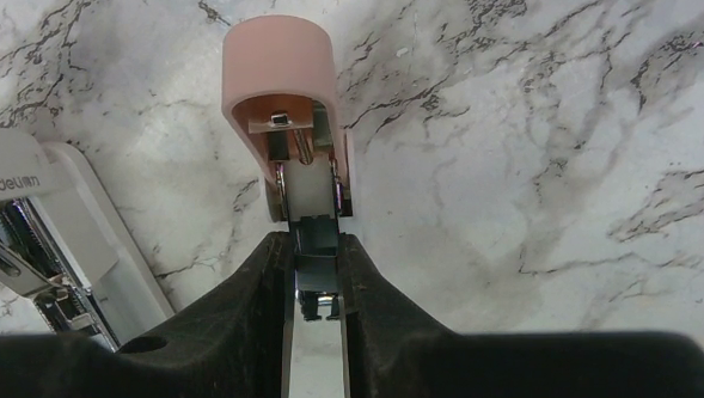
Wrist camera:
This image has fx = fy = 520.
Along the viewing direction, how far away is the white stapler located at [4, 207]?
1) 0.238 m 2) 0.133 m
2

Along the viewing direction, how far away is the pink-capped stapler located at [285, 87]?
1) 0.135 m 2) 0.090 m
2

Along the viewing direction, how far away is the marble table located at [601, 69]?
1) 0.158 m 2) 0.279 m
1

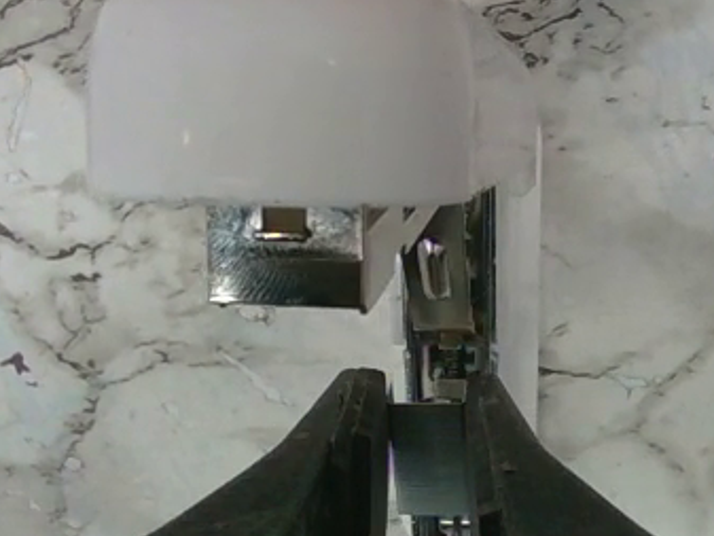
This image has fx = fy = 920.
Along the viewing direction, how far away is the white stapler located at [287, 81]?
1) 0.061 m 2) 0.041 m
1

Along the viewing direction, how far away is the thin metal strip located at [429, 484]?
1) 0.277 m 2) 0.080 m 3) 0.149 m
3

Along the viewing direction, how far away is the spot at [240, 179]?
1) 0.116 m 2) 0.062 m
2

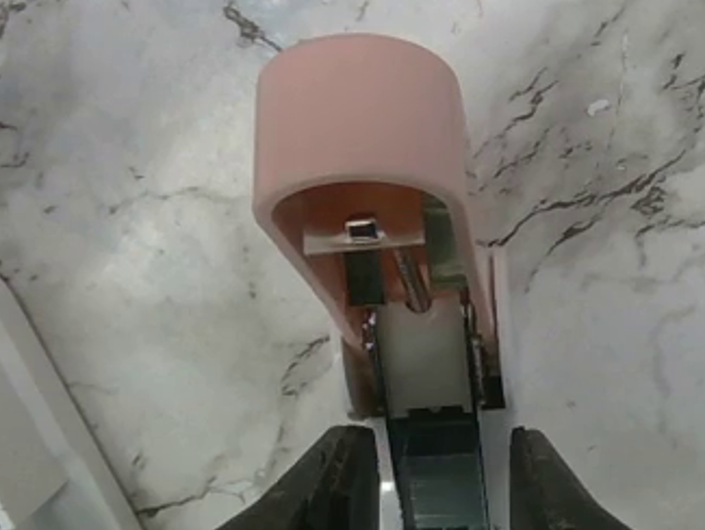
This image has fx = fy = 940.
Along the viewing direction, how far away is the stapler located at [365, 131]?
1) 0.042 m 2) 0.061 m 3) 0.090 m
3

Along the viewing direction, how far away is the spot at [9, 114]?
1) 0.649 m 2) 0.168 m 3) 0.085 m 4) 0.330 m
2

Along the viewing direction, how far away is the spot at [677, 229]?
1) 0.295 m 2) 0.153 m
2

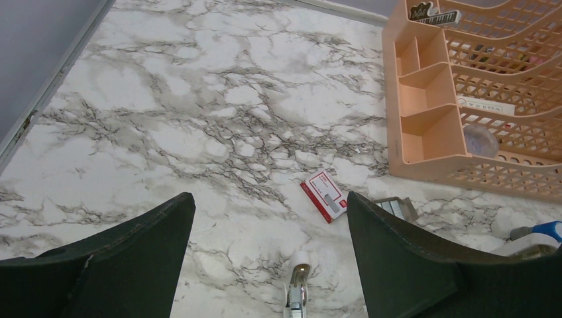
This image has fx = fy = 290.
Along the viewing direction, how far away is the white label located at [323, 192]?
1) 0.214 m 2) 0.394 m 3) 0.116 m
2

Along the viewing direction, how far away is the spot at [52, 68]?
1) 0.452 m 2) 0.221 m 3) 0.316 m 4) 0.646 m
1

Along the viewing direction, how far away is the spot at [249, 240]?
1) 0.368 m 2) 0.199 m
1

